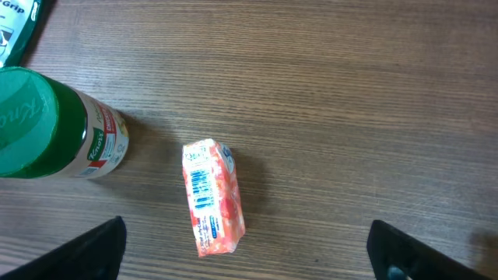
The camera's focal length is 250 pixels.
In the camera picture, the vertical way to aim at the green plastic packet is up.
The orange Kleenex tissue pack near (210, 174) has a depth from the camera of 16 cm.
The bottle near (64, 138) lies to the gripper's left.
